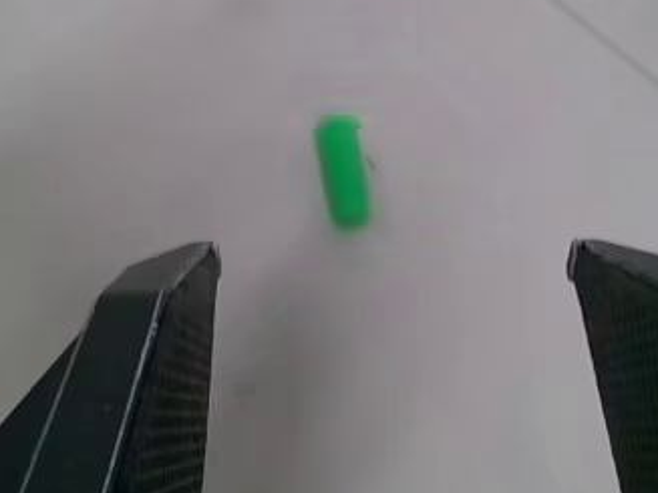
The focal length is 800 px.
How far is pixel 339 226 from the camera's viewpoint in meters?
0.189

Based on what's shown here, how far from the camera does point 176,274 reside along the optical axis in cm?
8.1

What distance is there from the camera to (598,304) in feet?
0.312

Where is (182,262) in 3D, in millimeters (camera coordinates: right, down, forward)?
(-16, 2, 86)

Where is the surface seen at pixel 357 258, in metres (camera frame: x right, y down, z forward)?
(0.006, 0.003, 0.183)

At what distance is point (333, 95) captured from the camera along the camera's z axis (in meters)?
0.213

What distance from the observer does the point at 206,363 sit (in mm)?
91

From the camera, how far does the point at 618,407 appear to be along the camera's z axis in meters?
0.090

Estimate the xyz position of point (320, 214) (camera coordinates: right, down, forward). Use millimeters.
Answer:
(-2, -8, 190)

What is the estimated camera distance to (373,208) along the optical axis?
195 mm

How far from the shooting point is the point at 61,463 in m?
0.060

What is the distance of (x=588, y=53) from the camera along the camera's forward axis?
0.267m
